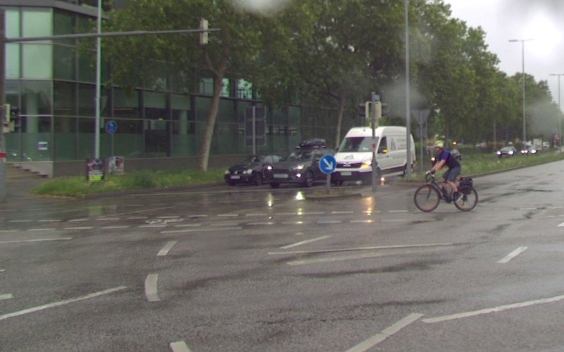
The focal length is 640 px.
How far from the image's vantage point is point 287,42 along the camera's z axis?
30.6 m

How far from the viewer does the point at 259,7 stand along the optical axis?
2853 centimetres

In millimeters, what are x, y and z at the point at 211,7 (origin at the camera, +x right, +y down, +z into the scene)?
(-2945, -7034, 27673)

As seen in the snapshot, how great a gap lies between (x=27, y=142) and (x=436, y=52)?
3482 centimetres

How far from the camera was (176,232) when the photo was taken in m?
13.0

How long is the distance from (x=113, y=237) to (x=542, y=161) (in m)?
52.4

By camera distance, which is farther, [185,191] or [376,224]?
[185,191]

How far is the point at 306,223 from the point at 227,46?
20957mm

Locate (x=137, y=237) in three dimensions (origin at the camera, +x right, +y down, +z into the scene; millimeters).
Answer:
(-2562, 1078, 12287)

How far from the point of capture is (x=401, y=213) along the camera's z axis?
1562 cm

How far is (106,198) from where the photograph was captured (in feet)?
83.1

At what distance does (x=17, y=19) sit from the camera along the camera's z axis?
3703 centimetres

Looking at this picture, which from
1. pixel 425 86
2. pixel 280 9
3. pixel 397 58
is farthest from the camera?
pixel 425 86

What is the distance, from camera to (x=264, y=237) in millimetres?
11721

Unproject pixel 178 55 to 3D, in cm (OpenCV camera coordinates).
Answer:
(-487, -567, 3134)

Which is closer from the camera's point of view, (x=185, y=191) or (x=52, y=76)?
(x=185, y=191)

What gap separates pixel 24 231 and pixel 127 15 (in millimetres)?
21313

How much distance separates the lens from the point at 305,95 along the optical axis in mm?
52832

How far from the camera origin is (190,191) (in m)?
29.2

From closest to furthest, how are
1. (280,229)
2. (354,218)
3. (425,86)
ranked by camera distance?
(280,229) < (354,218) < (425,86)

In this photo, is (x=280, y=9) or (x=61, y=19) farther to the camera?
(x=61, y=19)

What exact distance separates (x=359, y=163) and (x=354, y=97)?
20.5 metres

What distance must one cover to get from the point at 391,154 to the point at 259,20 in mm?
8497
